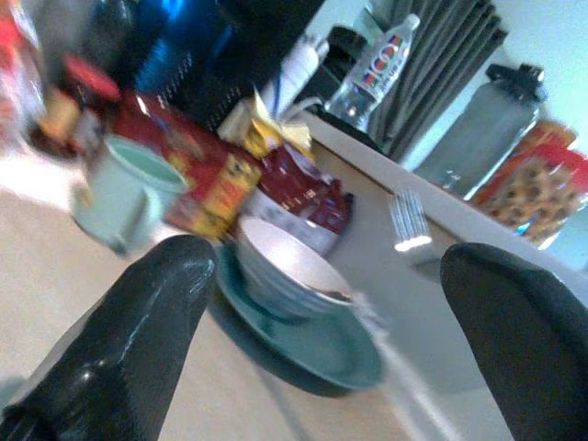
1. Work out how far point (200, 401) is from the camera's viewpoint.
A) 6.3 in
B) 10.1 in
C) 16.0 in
B
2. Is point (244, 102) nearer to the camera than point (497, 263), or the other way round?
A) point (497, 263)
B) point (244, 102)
A
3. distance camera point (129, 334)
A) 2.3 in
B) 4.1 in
A
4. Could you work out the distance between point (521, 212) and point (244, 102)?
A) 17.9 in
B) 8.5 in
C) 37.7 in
A
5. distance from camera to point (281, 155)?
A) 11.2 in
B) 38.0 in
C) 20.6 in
C
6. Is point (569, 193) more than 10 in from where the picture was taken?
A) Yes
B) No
A
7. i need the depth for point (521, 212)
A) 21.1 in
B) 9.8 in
A
